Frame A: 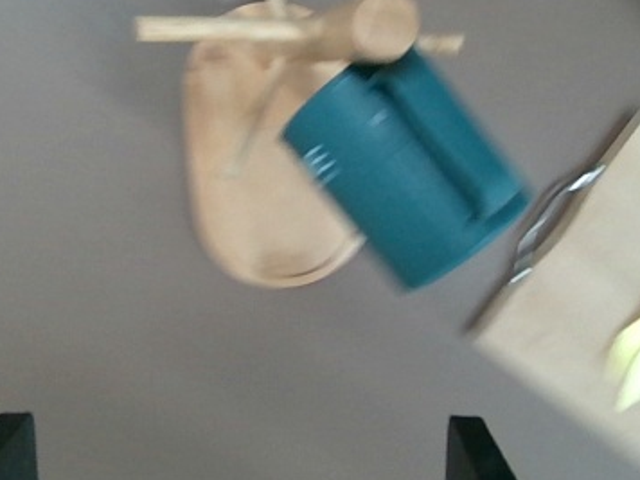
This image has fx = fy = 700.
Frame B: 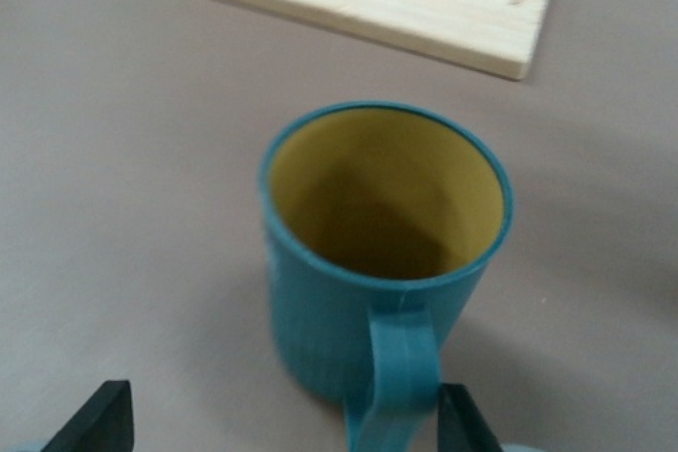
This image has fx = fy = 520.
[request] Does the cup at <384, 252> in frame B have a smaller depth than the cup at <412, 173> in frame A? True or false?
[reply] true
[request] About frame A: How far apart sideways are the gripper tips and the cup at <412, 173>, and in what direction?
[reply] right 6.4 centimetres
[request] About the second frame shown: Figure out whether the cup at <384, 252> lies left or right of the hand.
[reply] right
